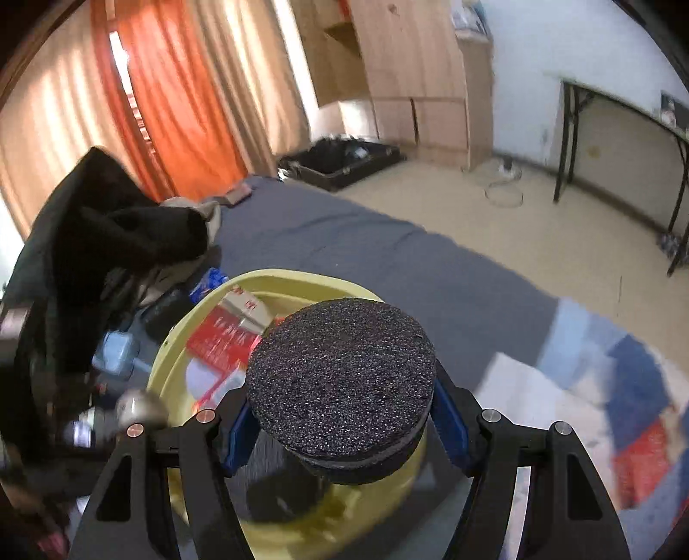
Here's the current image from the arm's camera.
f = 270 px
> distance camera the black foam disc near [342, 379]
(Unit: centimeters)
Roughly 8.5 centimetres
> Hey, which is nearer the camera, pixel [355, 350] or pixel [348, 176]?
Pixel [355, 350]
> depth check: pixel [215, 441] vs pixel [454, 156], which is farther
Pixel [454, 156]
